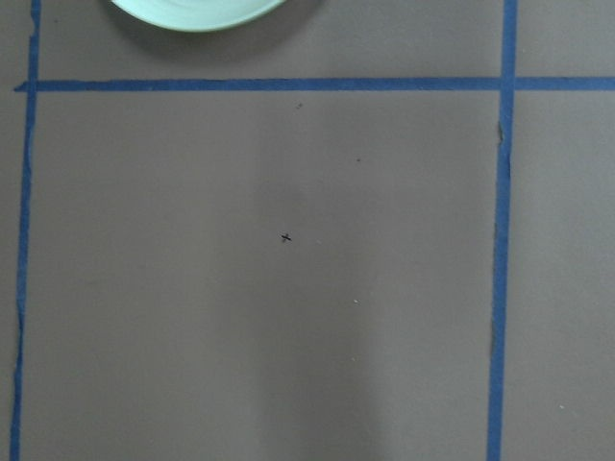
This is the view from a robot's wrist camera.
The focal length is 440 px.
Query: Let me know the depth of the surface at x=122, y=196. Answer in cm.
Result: roughly 38.4 cm
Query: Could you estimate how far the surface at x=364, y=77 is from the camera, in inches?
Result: roughly 13.9 in
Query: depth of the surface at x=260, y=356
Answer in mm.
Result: roughly 366 mm
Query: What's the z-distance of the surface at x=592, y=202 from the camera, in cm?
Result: roughly 32.9 cm
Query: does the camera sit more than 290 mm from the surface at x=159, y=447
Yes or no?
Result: yes
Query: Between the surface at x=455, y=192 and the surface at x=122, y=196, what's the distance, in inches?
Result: roughly 10.9 in
